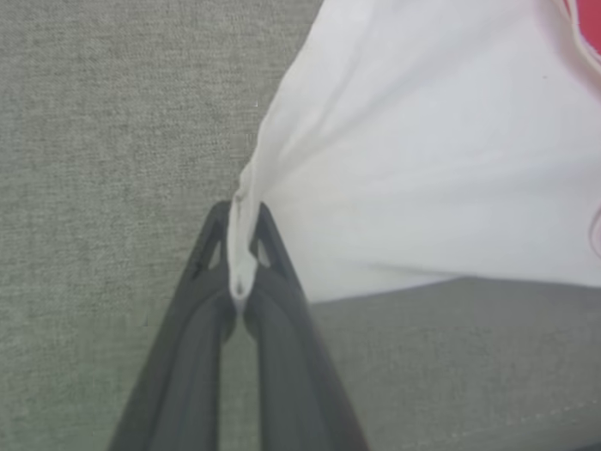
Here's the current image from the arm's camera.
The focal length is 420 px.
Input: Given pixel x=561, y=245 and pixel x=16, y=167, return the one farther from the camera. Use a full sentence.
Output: Of the two, pixel x=561, y=245 and pixel x=16, y=167, the farther is pixel x=561, y=245.
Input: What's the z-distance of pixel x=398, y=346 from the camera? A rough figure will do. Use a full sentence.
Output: From where the picture was taken, pixel x=398, y=346 is about 15 cm away.
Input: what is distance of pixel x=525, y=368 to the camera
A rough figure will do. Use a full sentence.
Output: The camera depth at pixel x=525, y=368 is 16 cm.
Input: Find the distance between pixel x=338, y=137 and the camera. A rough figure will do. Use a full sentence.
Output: Looking through the camera, pixel x=338, y=137 is about 15 cm away.
